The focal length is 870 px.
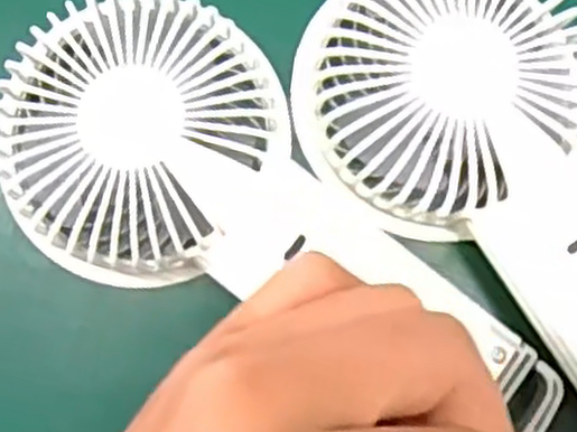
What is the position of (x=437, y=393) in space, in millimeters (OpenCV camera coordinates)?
(32, 38, 195)

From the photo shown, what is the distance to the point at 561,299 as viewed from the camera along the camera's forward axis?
0.812ft

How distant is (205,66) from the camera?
0.831ft

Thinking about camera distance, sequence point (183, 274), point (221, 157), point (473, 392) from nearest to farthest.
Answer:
1. point (473, 392)
2. point (221, 157)
3. point (183, 274)

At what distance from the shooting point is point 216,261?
245 millimetres

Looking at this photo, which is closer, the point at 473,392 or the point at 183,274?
the point at 473,392

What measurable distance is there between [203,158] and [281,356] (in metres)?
0.074

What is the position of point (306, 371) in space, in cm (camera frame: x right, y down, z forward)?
(0.4, 3.1, 18.4)

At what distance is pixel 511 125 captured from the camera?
9.49 inches

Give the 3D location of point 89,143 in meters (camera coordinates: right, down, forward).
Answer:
(-0.054, -0.019, 0.233)

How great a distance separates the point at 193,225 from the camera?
23.9 cm

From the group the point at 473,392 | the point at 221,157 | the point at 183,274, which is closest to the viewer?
the point at 473,392

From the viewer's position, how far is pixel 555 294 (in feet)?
0.813

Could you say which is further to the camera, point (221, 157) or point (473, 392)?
point (221, 157)

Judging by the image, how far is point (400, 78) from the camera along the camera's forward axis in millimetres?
244

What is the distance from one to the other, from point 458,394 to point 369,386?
22 mm

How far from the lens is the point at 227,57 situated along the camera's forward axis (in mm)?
261

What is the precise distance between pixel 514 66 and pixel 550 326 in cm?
7.3

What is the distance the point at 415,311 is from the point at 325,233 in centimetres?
4.8

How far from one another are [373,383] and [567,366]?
0.085 meters

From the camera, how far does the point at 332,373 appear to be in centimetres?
18.6

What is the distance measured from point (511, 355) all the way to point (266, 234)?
75mm

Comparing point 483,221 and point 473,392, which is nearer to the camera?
point 473,392
